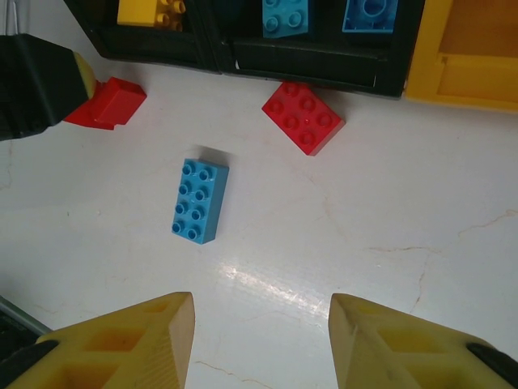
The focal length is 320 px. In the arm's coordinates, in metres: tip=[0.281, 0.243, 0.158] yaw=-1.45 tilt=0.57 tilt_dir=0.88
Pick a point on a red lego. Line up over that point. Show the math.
Red lego: at (303, 118)
Spot straight below the gripper: (342, 230)
Gap right in the picture ~ -0.024 m
Gap up in the picture ~ 0.076 m
Picture right, in the arm's axes = (cos(yaw), sin(yaw)) = (cos(-1.45), sin(-1.45)) = (0.121, -0.993)
Picture up, in the arm's axes = (-sin(yaw), cos(yaw)) = (0.993, 0.121)
Move = gap right * picture right + gap up * picture up = -0.024 * (0.121, -0.993) + 0.076 * (0.993, 0.121) = (0.073, 0.033) m
Target = tip + move = (0.281, 0.243) + (0.073, 0.033) = (0.354, 0.276) m
Length of the move = sqrt(0.073**2 + 0.033**2) = 0.080 m
Lined up to begin with (within 0.02 m)? 0.080 >= 0.02, so no
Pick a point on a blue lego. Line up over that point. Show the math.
Blue lego: at (200, 200)
Spot straight below the gripper: (342, 230)
Gap right in the picture ~ -0.103 m
Gap up in the picture ~ 0.020 m
Picture right, in the arm's axes = (cos(yaw), sin(yaw)) = (cos(-1.45), sin(-1.45)) = (0.121, -0.993)
Picture up, in the arm's axes = (-sin(yaw), cos(yaw)) = (0.993, 0.121)
Move = gap right * picture right + gap up * picture up = -0.103 * (0.121, -0.993) + 0.020 * (0.993, 0.121) = (0.007, 0.105) m
Target = tip + move = (0.281, 0.243) + (0.007, 0.105) = (0.288, 0.348) m
Length of the move = sqrt(0.007**2 + 0.105**2) = 0.105 m
Lined up to begin with (within 0.02 m)? 0.105 >= 0.02, so no
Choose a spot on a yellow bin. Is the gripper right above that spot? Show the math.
Yellow bin: at (469, 77)
Spot straight below the gripper: (342, 230)
Gap right in the picture ~ 0.066 m
Gap up in the picture ~ 0.088 m
Picture right, in the arm's axes = (cos(yaw), sin(yaw)) = (cos(-1.45), sin(-1.45)) = (0.121, -0.993)
Picture up, in the arm's axes = (-sin(yaw), cos(yaw)) = (0.993, 0.121)
Move = gap right * picture right + gap up * picture up = 0.066 * (0.121, -0.993) + 0.088 * (0.993, 0.121) = (0.095, -0.055) m
Target = tip + move = (0.281, 0.243) + (0.095, -0.055) = (0.376, 0.188) m
Length of the move = sqrt(0.095**2 + (-0.055)**2) = 0.110 m
Lined up (within 0.02 m)? 0.110 >= 0.02, so no
